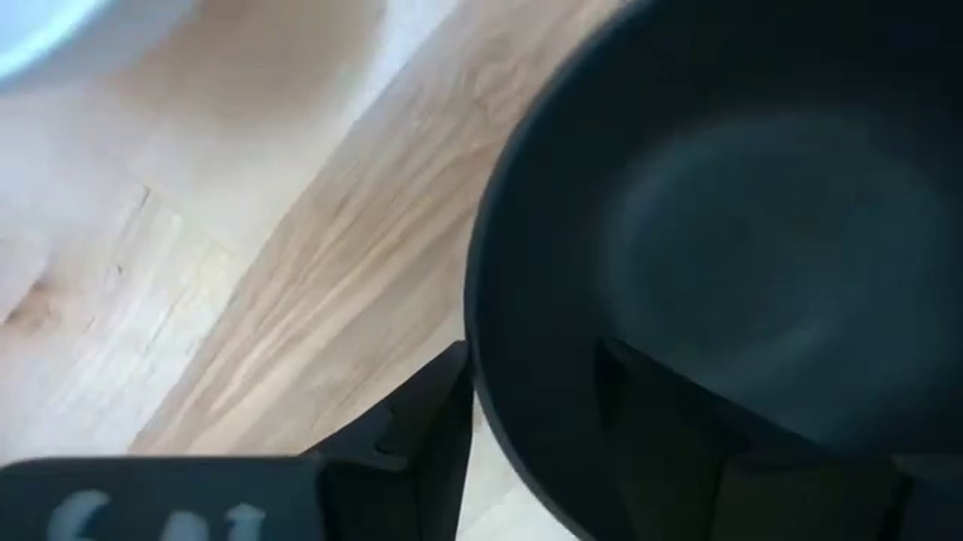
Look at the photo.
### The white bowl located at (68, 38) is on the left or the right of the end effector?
Left, that's it.

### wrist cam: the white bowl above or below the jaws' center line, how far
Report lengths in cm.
Moving 7 centimeters up aligns it.

